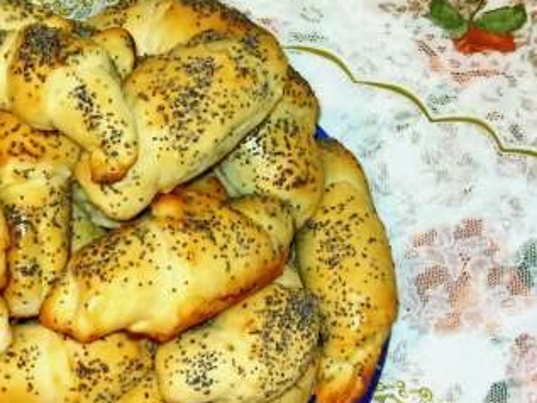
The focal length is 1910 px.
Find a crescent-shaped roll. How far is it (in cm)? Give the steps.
Pixel: (171, 266)
Edges: (39, 317), (290, 219)
Span in the image = √((290 - 39)² + (317 - 219)²) = 269 px
True span ≈ 10.5 cm
Distance = focal length · true span / span in the image = 1910 · 10.5 / 269 = 74.6 cm
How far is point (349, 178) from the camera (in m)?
0.831
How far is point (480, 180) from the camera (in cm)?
91.3
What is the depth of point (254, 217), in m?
0.770
